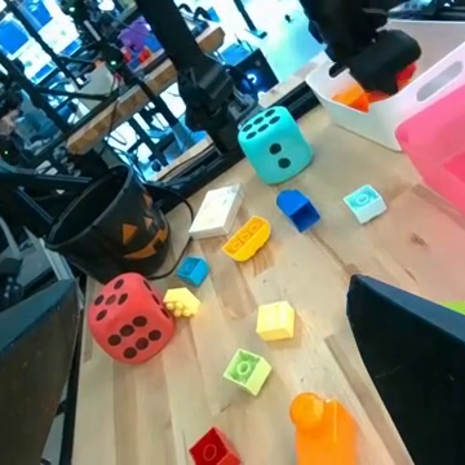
sensor-to-orange block at pixel column 323, row 421 distance (m): 0.30
offset from gripper axis to the orange block at pixel column 323, row 421 (m; use signs: + is right and up): 0.09, -0.18
